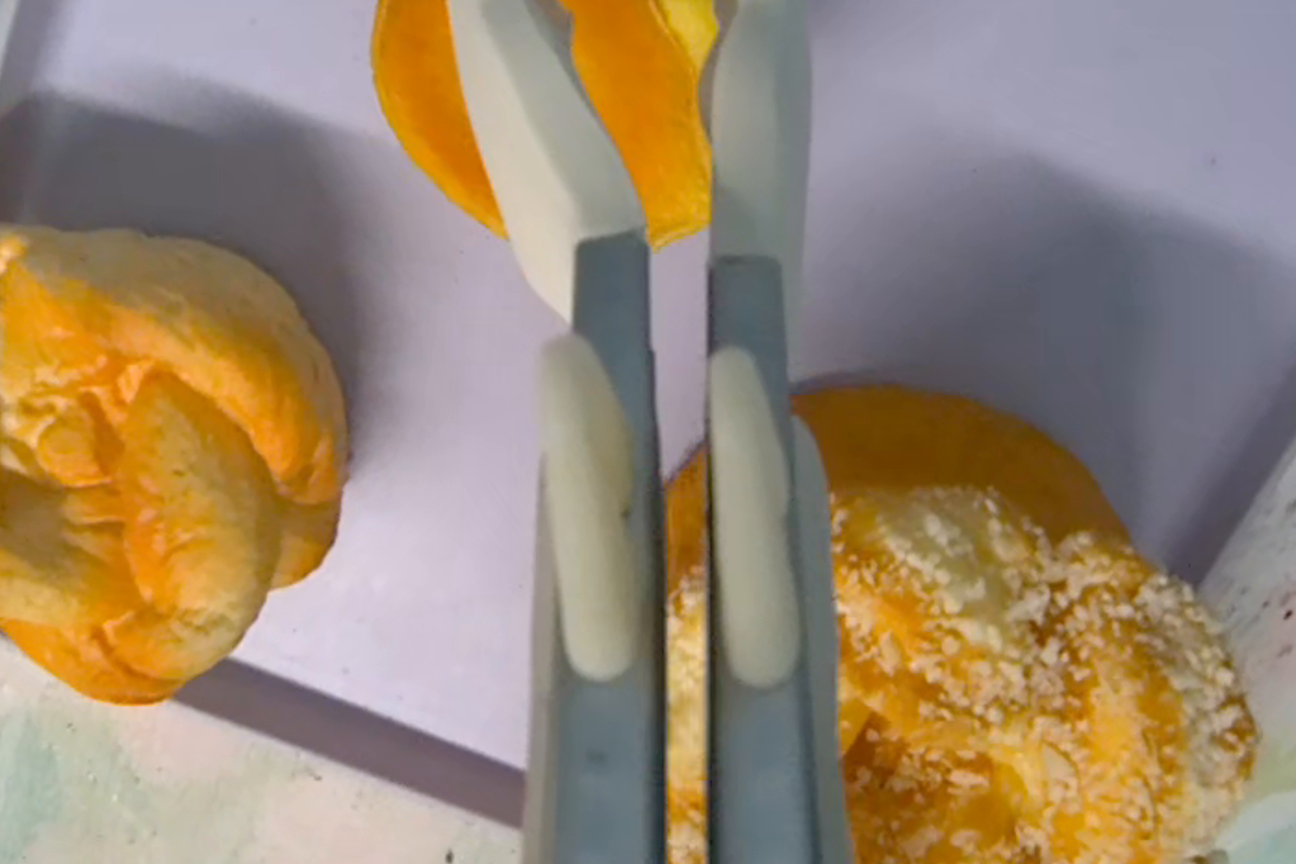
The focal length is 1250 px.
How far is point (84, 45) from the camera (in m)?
0.239
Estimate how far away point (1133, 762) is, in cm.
20.8
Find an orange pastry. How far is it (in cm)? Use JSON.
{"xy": [101, 390], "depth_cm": 22.7}
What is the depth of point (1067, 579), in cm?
21.4
